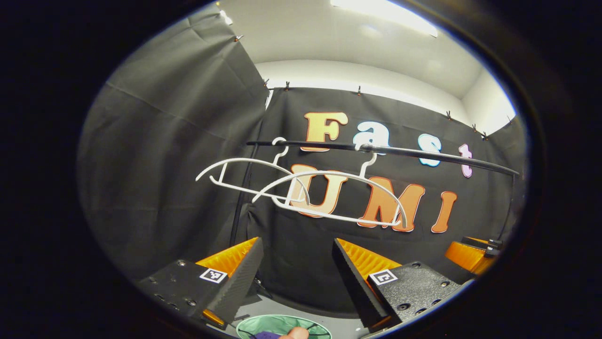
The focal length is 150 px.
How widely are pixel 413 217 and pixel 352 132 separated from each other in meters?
0.649

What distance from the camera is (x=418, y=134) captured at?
0.691 m

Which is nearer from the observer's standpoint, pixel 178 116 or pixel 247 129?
pixel 178 116

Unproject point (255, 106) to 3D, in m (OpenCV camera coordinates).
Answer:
(-0.311, -0.513, 0.929)

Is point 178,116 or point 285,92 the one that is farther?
point 285,92

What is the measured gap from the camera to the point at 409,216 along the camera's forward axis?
632 millimetres

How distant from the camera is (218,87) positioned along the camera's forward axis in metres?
0.571

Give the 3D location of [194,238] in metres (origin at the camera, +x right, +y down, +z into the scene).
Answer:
(-0.519, 0.372, 0.537)

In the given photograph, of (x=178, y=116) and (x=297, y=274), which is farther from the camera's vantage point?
(x=297, y=274)

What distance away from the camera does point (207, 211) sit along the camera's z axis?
63.6 cm

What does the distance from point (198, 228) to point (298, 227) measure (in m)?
0.547

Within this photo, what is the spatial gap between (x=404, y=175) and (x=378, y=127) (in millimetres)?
344

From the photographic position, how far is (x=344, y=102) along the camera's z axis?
830 millimetres

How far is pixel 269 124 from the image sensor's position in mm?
913

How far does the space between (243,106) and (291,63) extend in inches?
57.54

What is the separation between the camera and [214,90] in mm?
551

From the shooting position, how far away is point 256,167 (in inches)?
33.51

